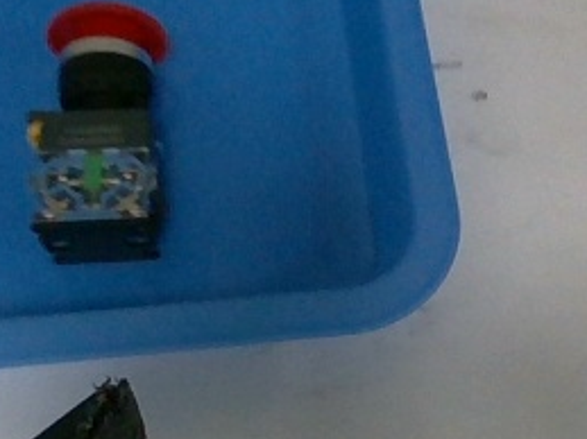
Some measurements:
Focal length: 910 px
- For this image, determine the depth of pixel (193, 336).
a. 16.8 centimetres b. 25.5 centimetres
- b. 25.5 centimetres
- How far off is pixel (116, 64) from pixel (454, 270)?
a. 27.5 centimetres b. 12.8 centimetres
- b. 12.8 centimetres
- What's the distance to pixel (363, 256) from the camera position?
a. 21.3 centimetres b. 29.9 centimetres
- b. 29.9 centimetres
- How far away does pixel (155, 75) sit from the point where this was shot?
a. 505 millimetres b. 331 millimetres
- b. 331 millimetres
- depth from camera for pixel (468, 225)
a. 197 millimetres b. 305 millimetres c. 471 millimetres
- b. 305 millimetres
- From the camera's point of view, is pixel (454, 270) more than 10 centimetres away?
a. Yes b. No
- a. Yes
